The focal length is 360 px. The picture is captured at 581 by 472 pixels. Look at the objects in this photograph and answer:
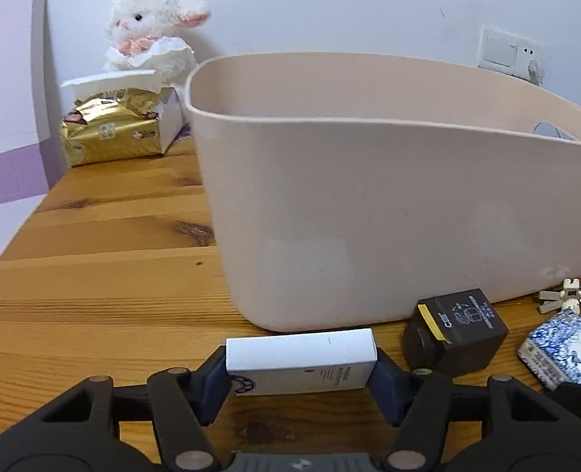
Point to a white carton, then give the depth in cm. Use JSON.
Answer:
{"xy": [301, 362], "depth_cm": 12.1}

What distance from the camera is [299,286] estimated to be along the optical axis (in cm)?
15.9

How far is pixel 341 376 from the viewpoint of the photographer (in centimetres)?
12.6

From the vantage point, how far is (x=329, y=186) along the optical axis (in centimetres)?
12.5

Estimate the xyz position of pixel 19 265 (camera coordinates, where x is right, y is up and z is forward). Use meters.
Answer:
(-0.230, -0.018, 0.243)

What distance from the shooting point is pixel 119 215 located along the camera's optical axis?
0.297m

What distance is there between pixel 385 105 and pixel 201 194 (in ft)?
0.609

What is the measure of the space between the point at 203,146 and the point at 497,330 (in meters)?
0.155

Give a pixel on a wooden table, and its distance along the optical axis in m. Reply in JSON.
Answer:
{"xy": [97, 291], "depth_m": 0.219}

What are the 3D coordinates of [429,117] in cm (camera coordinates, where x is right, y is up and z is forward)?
(13.3, 11.7, 31.9)

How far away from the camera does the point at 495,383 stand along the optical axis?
8.2 cm

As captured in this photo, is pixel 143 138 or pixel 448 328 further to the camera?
pixel 143 138

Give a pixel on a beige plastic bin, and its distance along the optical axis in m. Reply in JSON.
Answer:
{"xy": [398, 204], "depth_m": 0.133}

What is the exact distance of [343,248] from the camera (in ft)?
0.475

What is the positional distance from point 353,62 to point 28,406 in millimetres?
343

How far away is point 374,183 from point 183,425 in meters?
0.098

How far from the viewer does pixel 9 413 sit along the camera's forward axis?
0.451ft

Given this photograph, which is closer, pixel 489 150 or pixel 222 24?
pixel 489 150

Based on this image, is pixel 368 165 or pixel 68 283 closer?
pixel 368 165

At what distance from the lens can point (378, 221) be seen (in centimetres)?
13.7
